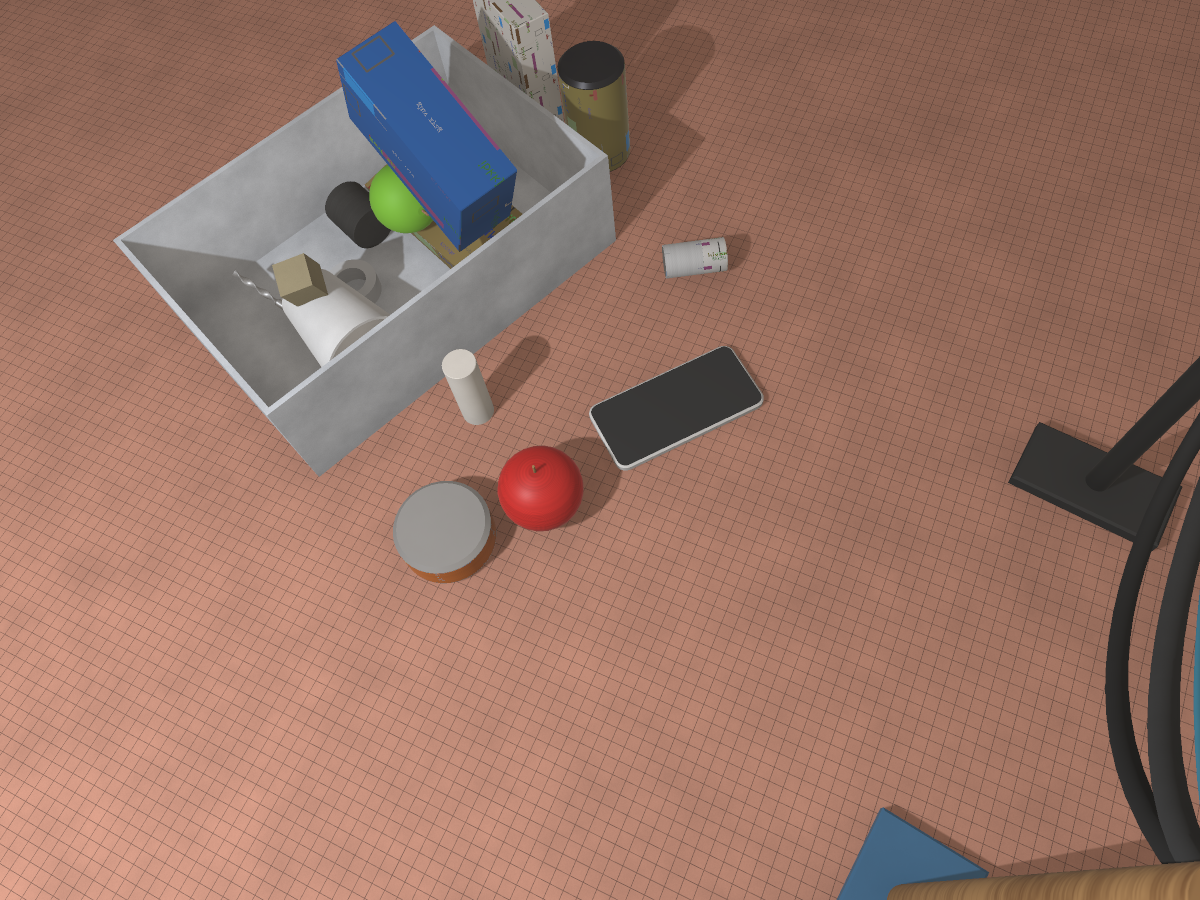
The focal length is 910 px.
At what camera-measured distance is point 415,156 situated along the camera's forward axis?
0.758m

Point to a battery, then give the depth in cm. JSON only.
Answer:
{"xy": [695, 257], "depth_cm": 88.7}

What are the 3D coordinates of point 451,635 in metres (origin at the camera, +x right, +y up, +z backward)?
(-0.125, -0.157, -0.769)

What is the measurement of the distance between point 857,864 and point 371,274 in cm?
68.4

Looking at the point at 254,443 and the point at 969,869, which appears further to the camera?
the point at 254,443

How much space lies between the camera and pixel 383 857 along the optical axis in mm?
696

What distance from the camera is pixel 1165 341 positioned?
2.757 feet

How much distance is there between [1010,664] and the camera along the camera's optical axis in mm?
723

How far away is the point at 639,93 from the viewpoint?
103.2 centimetres

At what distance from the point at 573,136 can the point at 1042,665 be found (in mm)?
609

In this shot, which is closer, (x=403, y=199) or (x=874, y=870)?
(x=874, y=870)

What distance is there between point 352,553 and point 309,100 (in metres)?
0.577

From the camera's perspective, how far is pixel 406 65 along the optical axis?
0.767 meters

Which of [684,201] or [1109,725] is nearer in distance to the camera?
[1109,725]

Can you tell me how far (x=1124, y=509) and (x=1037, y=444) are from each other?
0.278ft

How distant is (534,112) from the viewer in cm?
87.8

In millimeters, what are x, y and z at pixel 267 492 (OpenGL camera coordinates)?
(-308, -39, -843)

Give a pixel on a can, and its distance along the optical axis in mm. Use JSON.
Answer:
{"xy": [444, 532], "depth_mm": 774}

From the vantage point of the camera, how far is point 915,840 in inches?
25.97
